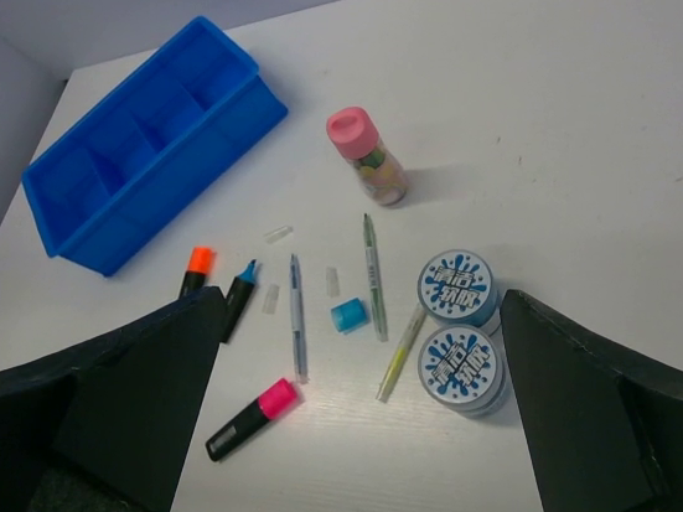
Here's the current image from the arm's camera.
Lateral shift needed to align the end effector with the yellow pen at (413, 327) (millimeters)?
37 to the right
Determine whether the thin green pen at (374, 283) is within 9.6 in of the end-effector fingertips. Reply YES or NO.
NO
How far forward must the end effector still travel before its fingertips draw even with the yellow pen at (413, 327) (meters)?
0.150
